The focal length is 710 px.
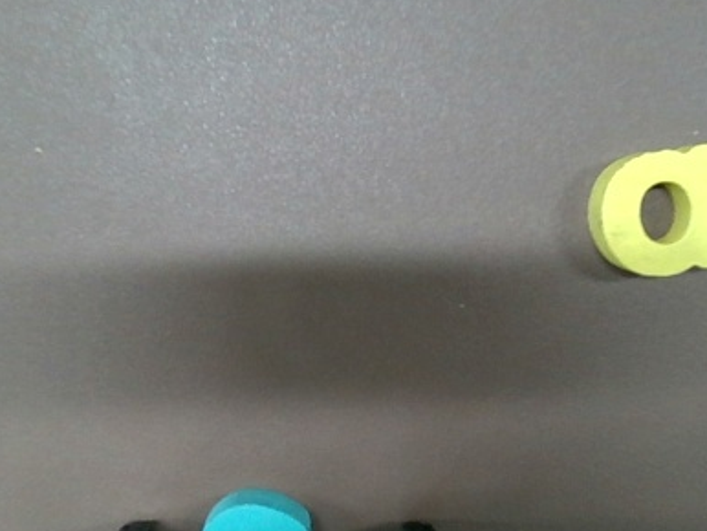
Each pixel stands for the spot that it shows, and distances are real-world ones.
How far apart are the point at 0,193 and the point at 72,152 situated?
1.7 centimetres

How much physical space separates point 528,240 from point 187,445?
0.08 metres

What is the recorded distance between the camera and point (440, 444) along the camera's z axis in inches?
5.84

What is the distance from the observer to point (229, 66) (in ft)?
0.46

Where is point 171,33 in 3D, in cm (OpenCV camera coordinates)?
(-3.6, -4.5, 13.9)

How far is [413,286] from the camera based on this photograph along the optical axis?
14.5 cm

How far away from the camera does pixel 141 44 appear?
13.9cm

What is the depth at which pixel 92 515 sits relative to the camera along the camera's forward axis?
0.15 m

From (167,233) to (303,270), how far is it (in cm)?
2.8

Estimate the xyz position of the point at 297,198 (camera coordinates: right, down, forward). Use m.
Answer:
(-0.011, -0.013, 0.143)

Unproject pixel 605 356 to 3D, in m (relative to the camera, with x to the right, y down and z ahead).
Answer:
(0.052, 0.019, 0.148)

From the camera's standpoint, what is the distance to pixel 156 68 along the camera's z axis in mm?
139

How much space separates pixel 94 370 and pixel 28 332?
1.6 centimetres

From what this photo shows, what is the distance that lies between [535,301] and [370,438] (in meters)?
0.04

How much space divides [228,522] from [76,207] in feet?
0.23

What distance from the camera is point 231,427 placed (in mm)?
146

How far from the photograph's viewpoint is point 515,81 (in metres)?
0.14

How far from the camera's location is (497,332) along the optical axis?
0.482 feet
